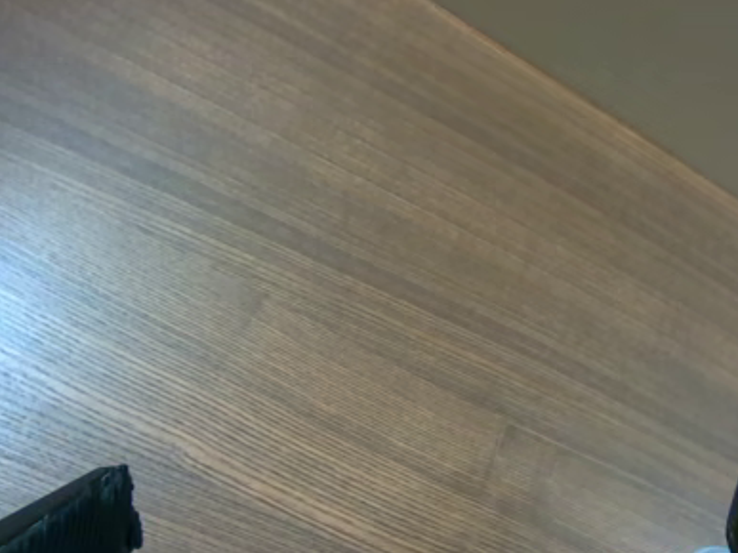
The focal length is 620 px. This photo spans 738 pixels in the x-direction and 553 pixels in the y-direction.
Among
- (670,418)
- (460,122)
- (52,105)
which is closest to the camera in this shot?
(52,105)

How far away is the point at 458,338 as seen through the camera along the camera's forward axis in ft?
1.268

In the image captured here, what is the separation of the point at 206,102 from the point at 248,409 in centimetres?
19.4

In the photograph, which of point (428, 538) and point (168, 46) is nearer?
point (428, 538)

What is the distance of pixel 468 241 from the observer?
1.362 ft

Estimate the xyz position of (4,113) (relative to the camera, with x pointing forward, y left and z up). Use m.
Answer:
(0.364, 0.200, 0.090)

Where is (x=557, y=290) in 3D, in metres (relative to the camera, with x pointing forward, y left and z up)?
(0.420, -0.132, -0.010)

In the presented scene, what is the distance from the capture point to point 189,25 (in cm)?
41.8

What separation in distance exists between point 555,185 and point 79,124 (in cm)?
31.7

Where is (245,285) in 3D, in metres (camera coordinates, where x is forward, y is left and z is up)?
(0.363, 0.069, -0.005)

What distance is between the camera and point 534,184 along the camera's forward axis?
1.474 ft

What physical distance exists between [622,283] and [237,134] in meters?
0.286

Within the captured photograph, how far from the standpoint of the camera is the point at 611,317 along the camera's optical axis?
0.424 metres

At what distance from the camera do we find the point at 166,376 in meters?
0.334

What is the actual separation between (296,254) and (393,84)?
6.09 inches

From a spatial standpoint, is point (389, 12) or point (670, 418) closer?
point (670, 418)

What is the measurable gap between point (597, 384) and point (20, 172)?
14.44 inches

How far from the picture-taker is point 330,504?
1.086 feet

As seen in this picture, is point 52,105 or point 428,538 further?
point 52,105

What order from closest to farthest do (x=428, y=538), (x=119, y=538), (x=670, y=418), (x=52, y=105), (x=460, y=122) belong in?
(x=119, y=538) < (x=428, y=538) < (x=52, y=105) < (x=670, y=418) < (x=460, y=122)

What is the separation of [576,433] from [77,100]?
0.363m

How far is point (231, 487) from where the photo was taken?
32.2 cm

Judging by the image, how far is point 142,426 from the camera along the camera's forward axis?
322 millimetres
